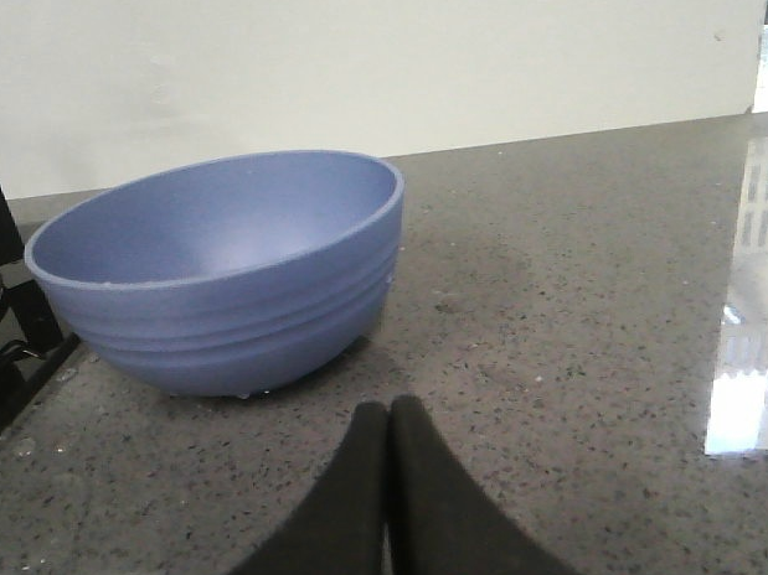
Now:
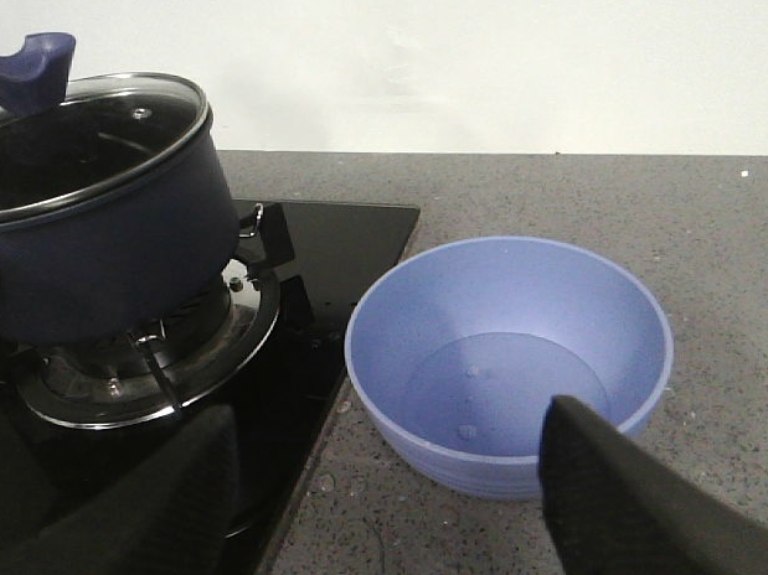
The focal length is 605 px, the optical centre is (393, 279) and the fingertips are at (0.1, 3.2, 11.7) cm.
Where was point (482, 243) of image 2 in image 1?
[224, 164]
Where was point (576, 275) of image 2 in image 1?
[328, 183]
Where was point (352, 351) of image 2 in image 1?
[43, 249]
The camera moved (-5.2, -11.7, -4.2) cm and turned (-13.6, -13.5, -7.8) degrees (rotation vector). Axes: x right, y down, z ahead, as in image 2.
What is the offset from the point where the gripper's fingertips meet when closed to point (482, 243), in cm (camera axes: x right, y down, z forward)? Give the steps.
Same point in image 1: (224, 164)
Lens distortion: small
Without the rotation = (224, 164) rotated by (13.6, 13.5, 7.8) degrees = (391, -2)
Shift in y = -2 − 243 = -245 px
Pixels from centre = -2 − 279 = -281 px
Depth = (focal length × move down − pixels from centre × move ahead) ÷ shift = (605 × (-11.7) − (-281) × (-4.2)) ÷ (-245) = (-7078.5 − 1180.2) ÷ (-245) = -8258.7 ÷ (-245) = 33.7 cm
Right of the camera = (x − centre x) × depth ÷ focal length = (482 − 393) × 33.7 ÷ 605 = 5.0 cm
Down from the camera = (y − centre y) × depth ÷ focal length = (243 − 279) × 33.7 ÷ 605 = -2.0 cm
From the fingertips = (right, down, depth) − fingertips = (5.0, -2.0, 33.7) − (0.1, 3.2, 11.7) = (4.9, -5.2, 22.0) cm
Between the fingers? no
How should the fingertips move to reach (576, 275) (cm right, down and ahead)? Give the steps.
Same point in image 1: (328, 183)
Lens distortion: small
Without the rotation = (328, 183) rotated by (13.6, 13.5, 7.8) degrees = (497, 27)
Shift in y = 27 − 275 = -248 px
Pixels from centre = 27 − 279 = -252 px
Depth = (focal length × move down − pixels from centre × move ahead) ÷ shift = (605 × (-11.7) − (-252) × (-4.2)) ÷ (-248) = (-7078.5 − 1058.4) ÷ (-248) = -8136.9 ÷ (-248) = 32.8 cm
Right of the camera = (x − centre x) × depth ÷ focal length = (576 − 393) × 32.8 ÷ 605 = 9.9 cm
Down from the camera = (y − centre y) × depth ÷ focal length = (275 − 279) × 32.8 ÷ 605 = -0.2 cm
From the fingertips = (right, down, depth) − fingertips = (9.9, -0.2, 32.8) − (0.1, 3.2, 11.7) = (9.8, -3.4, 21.1) cm
Between the fingers? no
